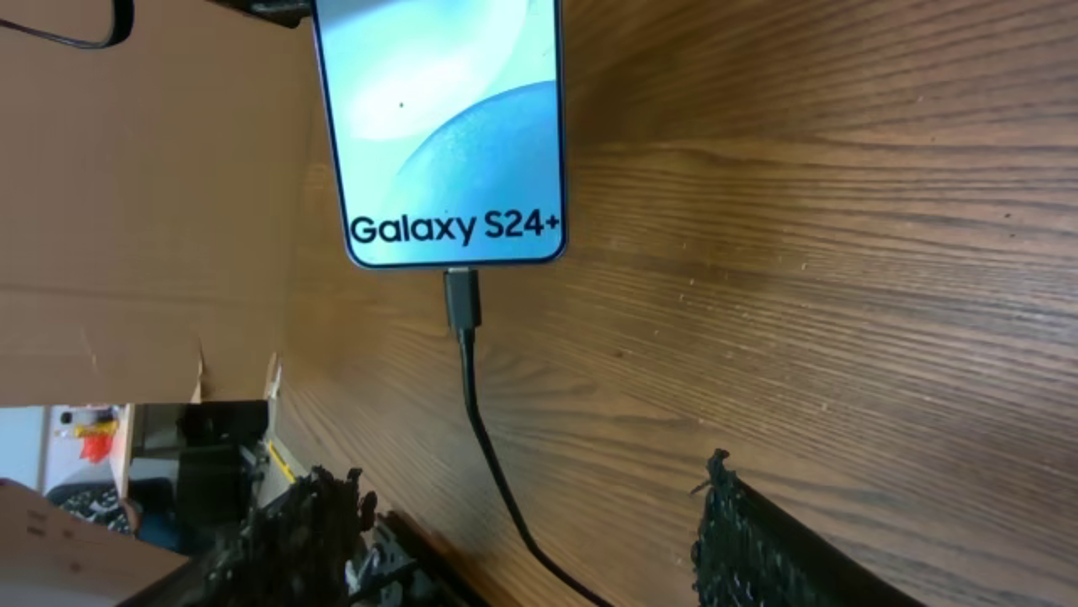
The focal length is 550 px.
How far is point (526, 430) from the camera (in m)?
0.423
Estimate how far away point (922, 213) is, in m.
0.239
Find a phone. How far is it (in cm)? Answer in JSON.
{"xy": [440, 66], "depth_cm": 16.7}
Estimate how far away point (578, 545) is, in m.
0.376
